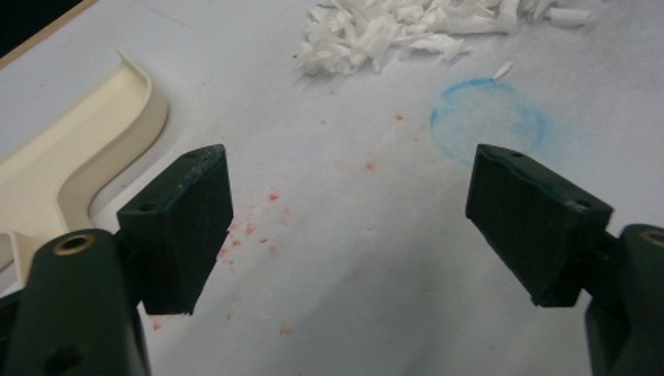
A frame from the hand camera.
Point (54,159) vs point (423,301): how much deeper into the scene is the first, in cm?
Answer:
About 9.9 centimetres.
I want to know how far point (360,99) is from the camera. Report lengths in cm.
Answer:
About 17.2 centimetres.
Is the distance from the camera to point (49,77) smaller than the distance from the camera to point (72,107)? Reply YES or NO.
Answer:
NO.
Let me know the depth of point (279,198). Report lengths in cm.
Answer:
About 15.4 centimetres.
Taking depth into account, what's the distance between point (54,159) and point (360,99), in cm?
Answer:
About 19.9 centimetres.
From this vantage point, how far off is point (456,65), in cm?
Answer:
About 16.7 centimetres.
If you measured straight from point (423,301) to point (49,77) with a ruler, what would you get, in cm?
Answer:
About 34.1 centimetres.
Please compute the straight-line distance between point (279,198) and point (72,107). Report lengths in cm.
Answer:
About 19.2 centimetres.
